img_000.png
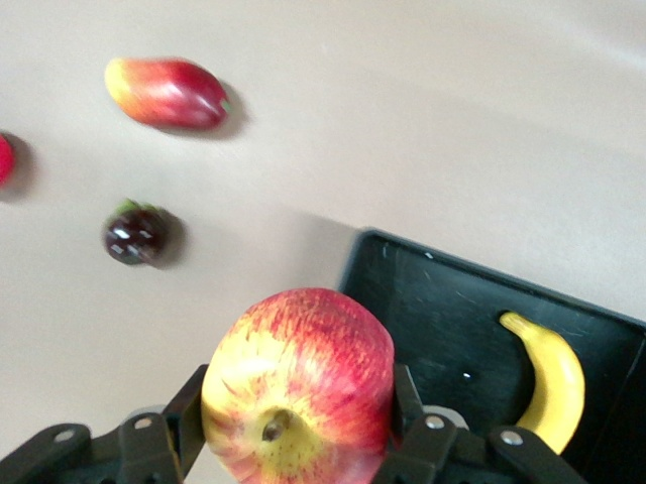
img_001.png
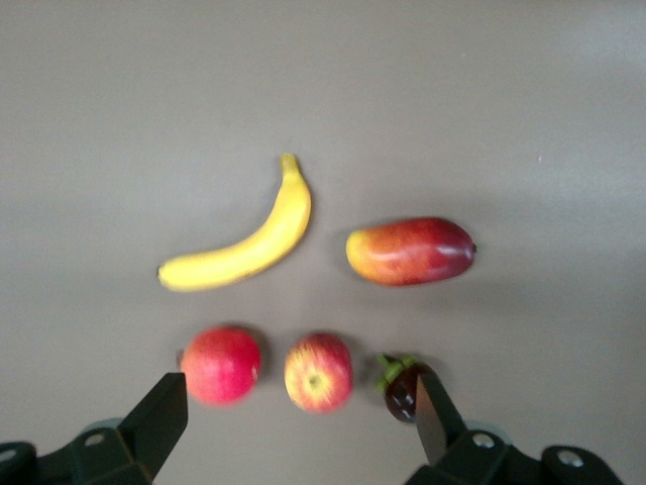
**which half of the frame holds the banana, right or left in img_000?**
Right.

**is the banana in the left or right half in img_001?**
Left.

